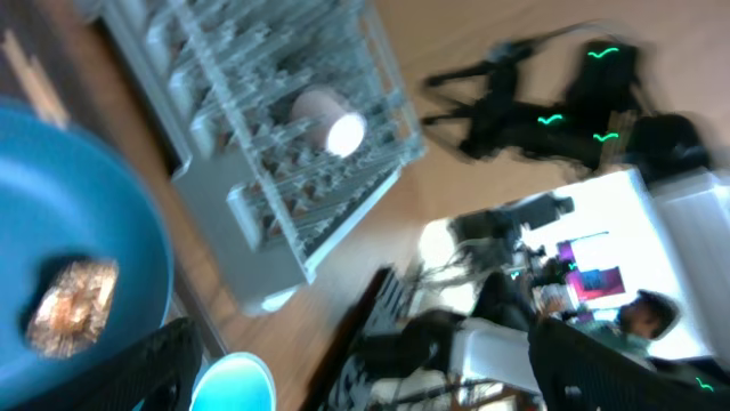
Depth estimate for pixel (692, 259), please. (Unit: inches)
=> 13.1
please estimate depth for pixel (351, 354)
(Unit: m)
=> 0.511
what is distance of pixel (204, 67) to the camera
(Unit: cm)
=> 30.4
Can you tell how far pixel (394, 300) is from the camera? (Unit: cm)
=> 65.2
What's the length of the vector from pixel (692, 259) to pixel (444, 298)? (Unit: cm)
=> 252.7
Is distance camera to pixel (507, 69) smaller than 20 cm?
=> No
